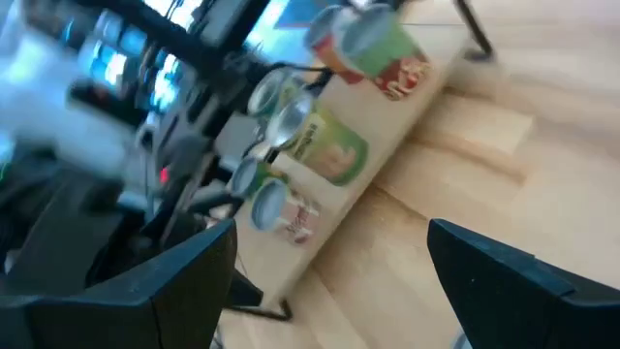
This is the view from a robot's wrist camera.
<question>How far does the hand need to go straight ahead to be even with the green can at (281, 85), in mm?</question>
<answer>Looks like 304 millimeters.</answer>
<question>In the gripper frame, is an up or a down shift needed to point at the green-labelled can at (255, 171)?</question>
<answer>Move down.</answer>
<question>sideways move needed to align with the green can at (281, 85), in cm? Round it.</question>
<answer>That's 4 centimeters to the left.</answer>
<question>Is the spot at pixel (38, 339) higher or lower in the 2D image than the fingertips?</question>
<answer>In the 2D image, the spot at pixel (38, 339) appears lower than the fingertips.</answer>
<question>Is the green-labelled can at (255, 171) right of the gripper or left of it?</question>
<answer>left</answer>
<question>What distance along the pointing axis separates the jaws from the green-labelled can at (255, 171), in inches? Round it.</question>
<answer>Roughly 12 inches ahead of the tips.</answer>
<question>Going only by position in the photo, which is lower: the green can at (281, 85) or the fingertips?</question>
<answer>In the photo, the fingertips appear lower than the green can at (281, 85).</answer>
